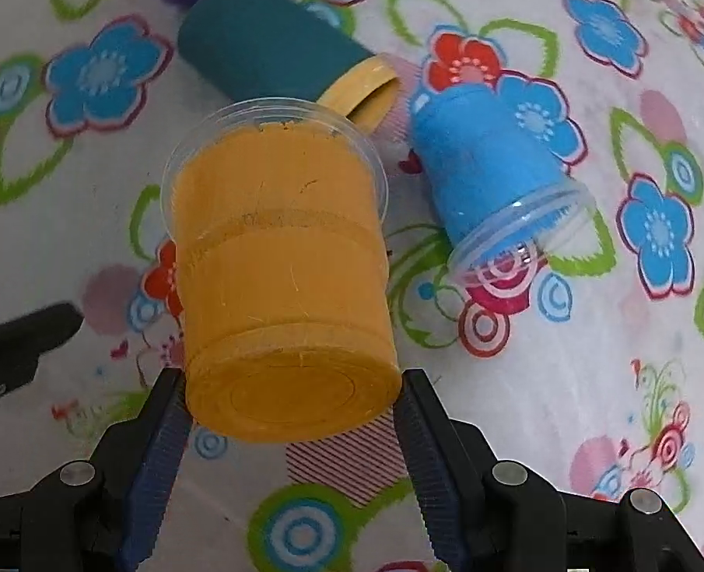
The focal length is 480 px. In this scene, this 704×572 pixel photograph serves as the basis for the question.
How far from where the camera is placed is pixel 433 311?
0.787 feet

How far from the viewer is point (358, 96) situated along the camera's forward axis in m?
0.20

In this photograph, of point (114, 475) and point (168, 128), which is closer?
point (114, 475)

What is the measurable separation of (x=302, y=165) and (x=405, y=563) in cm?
19.7

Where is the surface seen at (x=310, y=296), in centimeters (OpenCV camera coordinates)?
(-0.9, 0.2, 10.3)

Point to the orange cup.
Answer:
(285, 272)

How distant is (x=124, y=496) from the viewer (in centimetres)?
7.0

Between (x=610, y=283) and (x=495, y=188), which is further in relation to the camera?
(x=610, y=283)

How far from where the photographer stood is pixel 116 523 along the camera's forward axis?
6.8 centimetres

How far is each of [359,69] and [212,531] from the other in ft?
0.74

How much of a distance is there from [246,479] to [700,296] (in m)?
0.31

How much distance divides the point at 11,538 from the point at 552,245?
0.27 meters

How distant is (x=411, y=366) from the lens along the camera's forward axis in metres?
0.23

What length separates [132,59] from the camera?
248 mm

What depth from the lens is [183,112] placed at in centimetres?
24.5

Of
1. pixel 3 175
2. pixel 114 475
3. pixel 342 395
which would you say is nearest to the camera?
pixel 114 475

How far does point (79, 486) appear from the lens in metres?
0.07

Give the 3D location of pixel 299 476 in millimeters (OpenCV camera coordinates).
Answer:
(-23, 91, 214)
